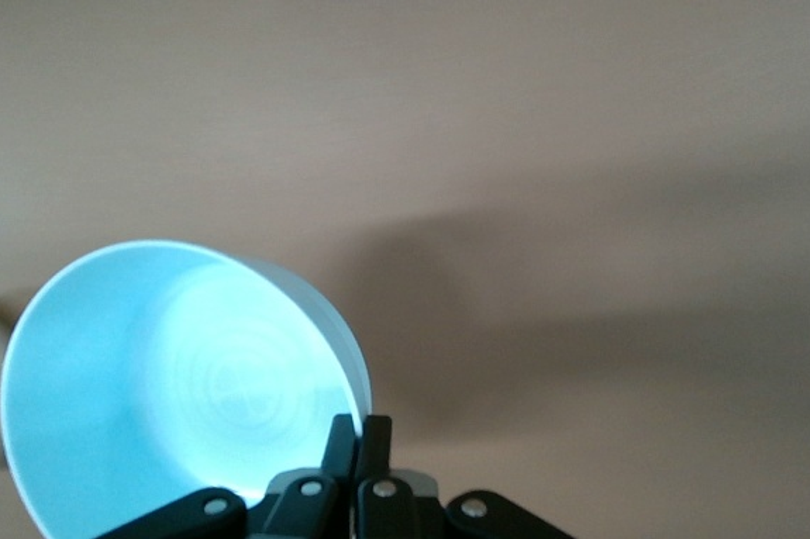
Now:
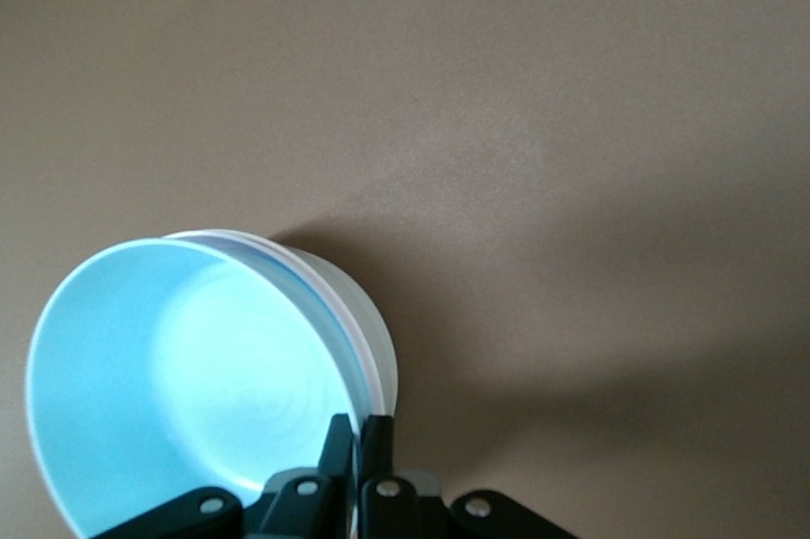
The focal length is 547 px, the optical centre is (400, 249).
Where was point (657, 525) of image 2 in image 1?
hidden
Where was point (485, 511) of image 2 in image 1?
on the gripper
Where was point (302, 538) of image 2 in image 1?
on the gripper
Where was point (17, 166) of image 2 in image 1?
out of view
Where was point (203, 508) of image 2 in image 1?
on the gripper
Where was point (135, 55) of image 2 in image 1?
out of view
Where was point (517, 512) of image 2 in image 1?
on the gripper
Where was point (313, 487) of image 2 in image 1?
on the gripper
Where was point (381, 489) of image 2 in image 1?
on the gripper
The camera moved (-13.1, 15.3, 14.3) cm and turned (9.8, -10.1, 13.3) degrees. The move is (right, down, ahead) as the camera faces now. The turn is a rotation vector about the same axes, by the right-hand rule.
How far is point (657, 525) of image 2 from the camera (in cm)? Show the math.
Match in image 1: hidden, so can't triangulate
Depth ≈ 18.9 cm
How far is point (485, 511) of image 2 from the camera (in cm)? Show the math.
Match in image 1: it moves with the camera, so can't triangulate
Depth ≈ 10.7 cm
